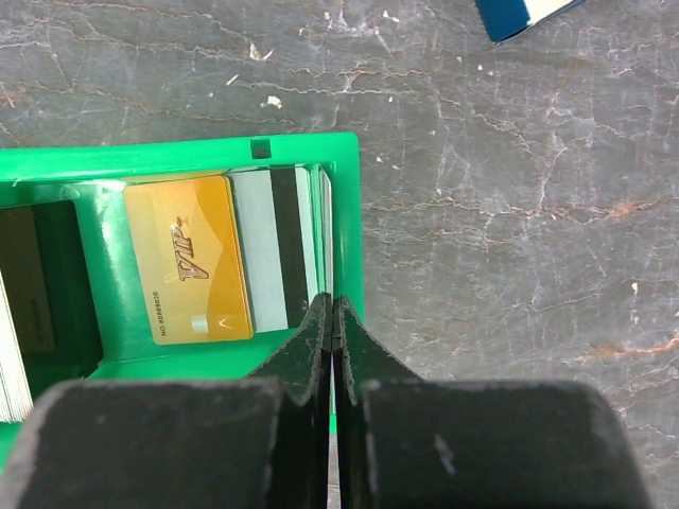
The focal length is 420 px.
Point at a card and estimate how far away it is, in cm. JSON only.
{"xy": [183, 220], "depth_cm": 19.3}
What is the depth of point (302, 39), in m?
0.213
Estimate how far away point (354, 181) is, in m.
0.173
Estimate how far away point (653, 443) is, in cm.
31.8
